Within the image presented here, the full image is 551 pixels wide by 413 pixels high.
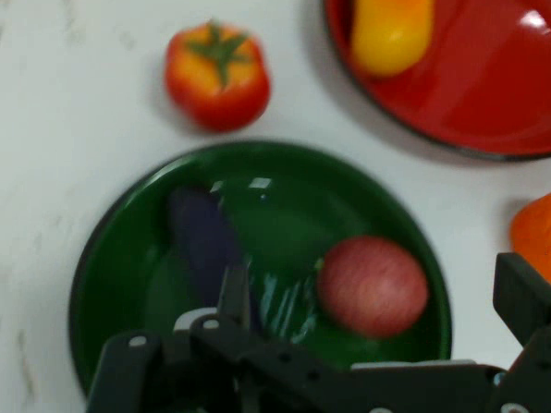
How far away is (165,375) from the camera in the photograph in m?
0.129

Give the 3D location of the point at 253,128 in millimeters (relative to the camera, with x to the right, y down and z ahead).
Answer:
(-16, -57, 408)

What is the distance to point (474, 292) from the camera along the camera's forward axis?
37.8cm

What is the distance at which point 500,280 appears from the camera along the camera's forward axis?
0.179m

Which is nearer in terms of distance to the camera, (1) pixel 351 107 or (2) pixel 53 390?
(2) pixel 53 390

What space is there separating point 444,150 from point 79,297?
27.2 cm

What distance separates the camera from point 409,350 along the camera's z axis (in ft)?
1.147

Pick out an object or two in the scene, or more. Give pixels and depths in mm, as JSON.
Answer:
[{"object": "tomato", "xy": [216, 74], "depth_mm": 356}, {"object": "eggplant", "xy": [204, 238], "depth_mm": 325}]

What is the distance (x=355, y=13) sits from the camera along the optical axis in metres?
0.413

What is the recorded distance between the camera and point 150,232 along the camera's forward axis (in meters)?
0.352

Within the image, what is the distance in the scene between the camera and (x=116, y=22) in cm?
42.4

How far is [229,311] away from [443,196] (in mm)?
292

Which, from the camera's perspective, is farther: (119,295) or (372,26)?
(372,26)

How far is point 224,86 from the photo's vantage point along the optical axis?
356 mm

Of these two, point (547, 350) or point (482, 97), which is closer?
point (547, 350)

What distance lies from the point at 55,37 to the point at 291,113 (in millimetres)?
181

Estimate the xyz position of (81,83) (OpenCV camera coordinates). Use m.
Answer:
(-0.138, -0.088, 0.403)

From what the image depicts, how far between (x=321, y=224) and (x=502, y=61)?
0.204 metres
